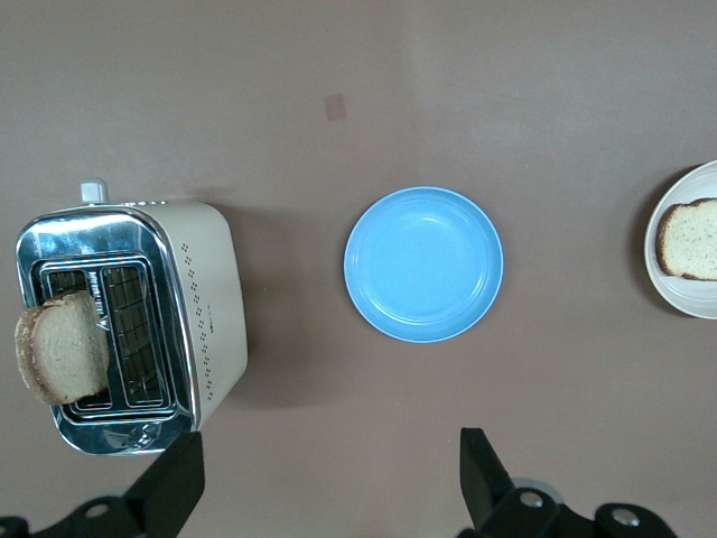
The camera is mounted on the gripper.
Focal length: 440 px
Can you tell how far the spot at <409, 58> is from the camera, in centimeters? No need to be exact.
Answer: 52
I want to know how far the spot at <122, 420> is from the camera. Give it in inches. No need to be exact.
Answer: 17
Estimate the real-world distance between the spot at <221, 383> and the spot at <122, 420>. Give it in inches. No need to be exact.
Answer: 4
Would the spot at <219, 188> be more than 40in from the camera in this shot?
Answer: no
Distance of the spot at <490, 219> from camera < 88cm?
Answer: yes
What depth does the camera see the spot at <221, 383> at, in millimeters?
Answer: 485
